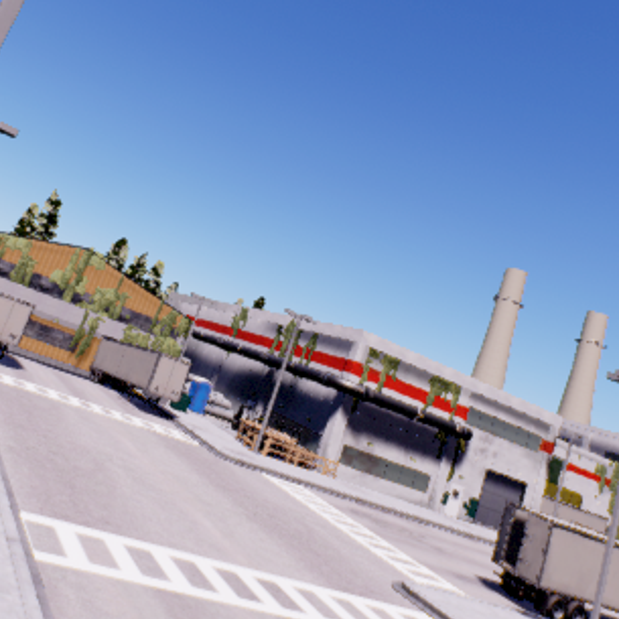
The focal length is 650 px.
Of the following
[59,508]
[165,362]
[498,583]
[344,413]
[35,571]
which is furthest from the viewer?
[344,413]

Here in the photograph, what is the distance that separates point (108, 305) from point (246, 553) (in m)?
40.7

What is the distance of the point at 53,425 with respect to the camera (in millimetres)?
29617

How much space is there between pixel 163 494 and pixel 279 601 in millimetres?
7900

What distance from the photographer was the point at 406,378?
55258mm

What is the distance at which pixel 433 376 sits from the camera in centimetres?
5662

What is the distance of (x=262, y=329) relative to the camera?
65.9 metres

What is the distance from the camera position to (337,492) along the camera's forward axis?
44621 millimetres

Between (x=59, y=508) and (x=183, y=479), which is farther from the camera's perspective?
(x=183, y=479)

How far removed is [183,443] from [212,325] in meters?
36.8

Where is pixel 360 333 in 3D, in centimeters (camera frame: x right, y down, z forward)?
(361, 151, 5268)

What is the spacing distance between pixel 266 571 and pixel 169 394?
2661cm

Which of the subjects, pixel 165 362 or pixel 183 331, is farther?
pixel 183 331

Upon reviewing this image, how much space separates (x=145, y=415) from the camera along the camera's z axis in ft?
149

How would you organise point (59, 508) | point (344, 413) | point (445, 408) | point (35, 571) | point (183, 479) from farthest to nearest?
point (445, 408) > point (344, 413) > point (183, 479) > point (59, 508) > point (35, 571)

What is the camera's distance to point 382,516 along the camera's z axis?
4368 centimetres

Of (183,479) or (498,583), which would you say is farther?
(498,583)

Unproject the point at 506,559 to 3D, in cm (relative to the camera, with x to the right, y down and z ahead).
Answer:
(899, 1143, 3513)

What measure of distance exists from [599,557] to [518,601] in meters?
4.22

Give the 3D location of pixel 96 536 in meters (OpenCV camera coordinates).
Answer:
(-5.80, 5.93, 18.00)

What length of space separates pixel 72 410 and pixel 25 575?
23136 millimetres

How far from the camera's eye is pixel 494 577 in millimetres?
38322

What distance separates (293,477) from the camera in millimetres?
42771
